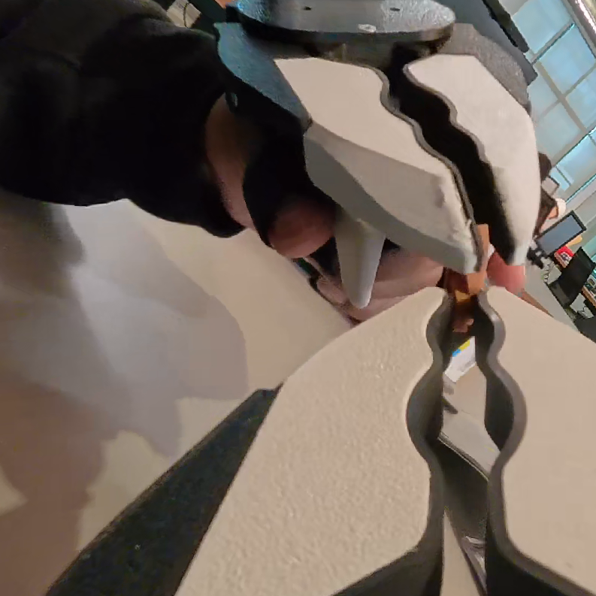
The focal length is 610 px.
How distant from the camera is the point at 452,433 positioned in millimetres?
417

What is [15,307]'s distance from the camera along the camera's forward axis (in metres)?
0.267

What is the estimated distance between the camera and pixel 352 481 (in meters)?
0.079

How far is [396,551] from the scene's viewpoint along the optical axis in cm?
6.8

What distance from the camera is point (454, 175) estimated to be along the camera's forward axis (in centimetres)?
13.7

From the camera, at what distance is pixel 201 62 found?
0.941 feet

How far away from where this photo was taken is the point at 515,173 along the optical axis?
0.475 ft
